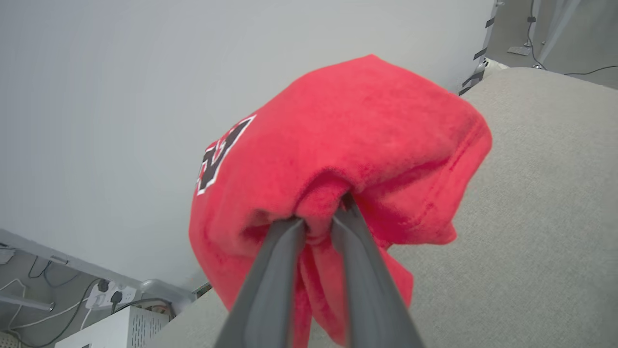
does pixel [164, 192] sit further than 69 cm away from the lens no
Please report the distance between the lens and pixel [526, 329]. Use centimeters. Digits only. 24.9
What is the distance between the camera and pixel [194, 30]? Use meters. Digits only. 0.331
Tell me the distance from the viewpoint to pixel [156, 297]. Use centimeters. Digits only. 60.3
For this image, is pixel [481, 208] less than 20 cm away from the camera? no
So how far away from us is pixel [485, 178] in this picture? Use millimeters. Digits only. 381
